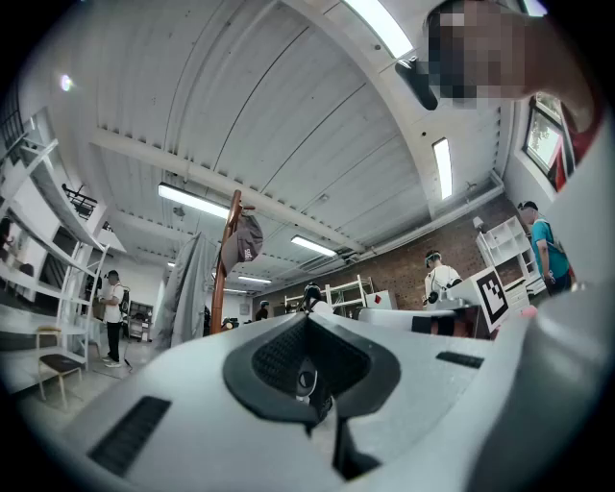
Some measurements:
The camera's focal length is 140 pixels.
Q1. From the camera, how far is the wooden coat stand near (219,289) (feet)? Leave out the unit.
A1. 1.3

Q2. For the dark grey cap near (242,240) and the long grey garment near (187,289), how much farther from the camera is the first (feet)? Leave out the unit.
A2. 0.6

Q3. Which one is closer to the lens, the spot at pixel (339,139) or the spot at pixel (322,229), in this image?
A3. spot at pixel (339,139)

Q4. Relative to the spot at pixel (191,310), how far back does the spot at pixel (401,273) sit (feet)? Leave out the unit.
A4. 9.0

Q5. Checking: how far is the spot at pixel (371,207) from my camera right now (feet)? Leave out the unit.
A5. 8.2

